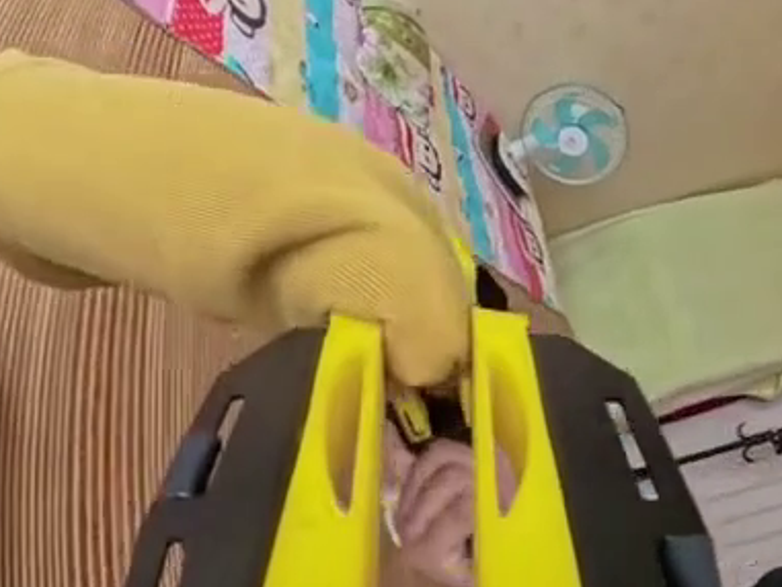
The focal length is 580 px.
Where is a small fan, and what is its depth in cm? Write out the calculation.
Position in the image: (575, 136)
Endpoints: (562, 87), (562, 183)
Size in the image = 183 − 87 = 96 px
Physical size ≈ 35.6 cm
Depth = focal length × physical size ÷ size in the image = 580 × 35.6 ÷ 96 = 215.1 cm
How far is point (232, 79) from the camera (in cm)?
98.2
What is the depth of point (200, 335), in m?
0.75
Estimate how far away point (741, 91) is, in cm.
222.2
